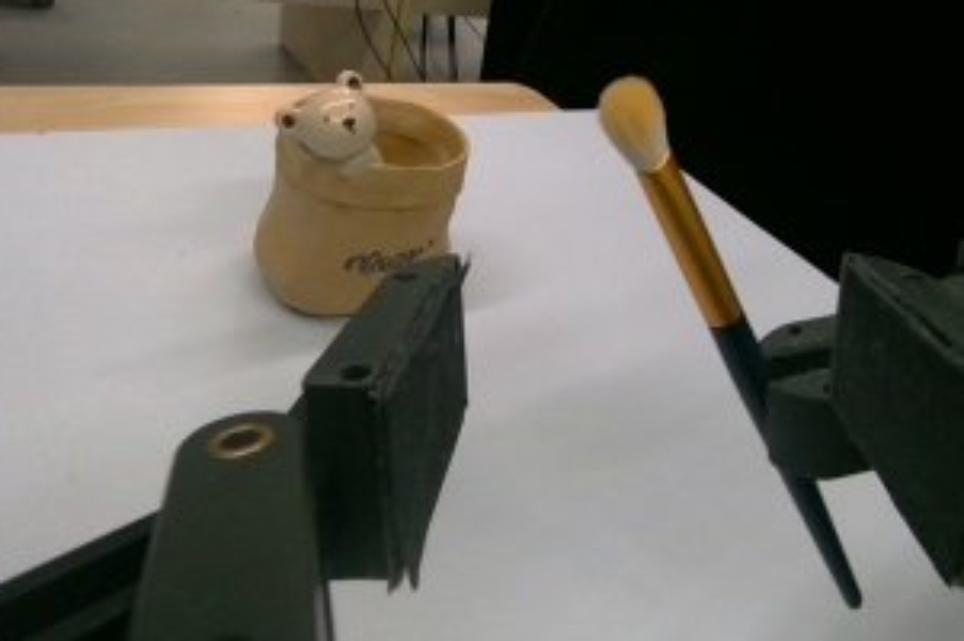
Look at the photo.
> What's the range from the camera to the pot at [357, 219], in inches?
Roughly 10.9 inches
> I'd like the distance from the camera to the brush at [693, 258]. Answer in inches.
Roughly 4.8 inches
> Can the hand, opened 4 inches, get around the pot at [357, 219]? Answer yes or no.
Yes
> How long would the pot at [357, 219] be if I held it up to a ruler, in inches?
Roughly 4.0 inches
